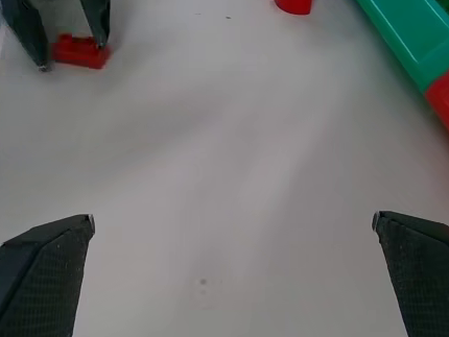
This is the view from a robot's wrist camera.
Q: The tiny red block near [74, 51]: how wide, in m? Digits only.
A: 0.017
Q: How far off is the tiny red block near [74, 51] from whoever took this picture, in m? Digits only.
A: 0.246
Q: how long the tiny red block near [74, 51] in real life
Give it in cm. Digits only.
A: 3.3
